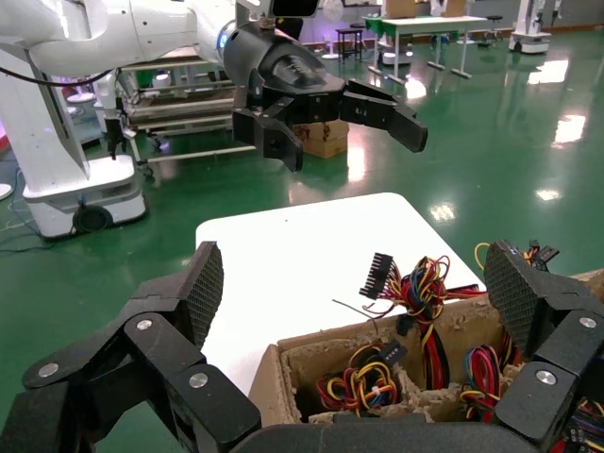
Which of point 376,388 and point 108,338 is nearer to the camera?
point 108,338

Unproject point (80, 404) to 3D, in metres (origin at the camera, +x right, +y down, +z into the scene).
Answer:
(-0.046, 0.037, 0.087)

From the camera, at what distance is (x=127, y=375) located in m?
0.097

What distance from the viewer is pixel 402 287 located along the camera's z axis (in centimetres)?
40.1

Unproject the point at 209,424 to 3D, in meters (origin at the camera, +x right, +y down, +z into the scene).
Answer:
(-0.016, 0.034, 0.072)

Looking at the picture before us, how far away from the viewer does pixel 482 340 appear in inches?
16.94

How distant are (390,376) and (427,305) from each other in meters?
0.080

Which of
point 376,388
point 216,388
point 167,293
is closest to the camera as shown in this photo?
point 216,388

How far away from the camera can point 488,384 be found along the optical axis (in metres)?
0.319

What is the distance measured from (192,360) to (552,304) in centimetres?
9.0

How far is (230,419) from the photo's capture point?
72mm

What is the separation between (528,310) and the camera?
11.1 centimetres

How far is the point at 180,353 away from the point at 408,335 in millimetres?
349

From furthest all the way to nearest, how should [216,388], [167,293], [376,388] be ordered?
1. [376,388]
2. [167,293]
3. [216,388]

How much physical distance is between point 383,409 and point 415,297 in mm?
109

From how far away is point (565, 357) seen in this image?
3.19 inches

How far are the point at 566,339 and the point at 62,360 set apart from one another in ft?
0.360

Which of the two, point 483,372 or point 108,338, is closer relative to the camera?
point 108,338

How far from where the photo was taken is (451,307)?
410 mm

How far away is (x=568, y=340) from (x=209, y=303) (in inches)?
3.91

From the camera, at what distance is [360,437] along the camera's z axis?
65mm

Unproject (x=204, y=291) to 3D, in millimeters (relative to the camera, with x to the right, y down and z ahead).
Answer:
(-30, 20, 129)
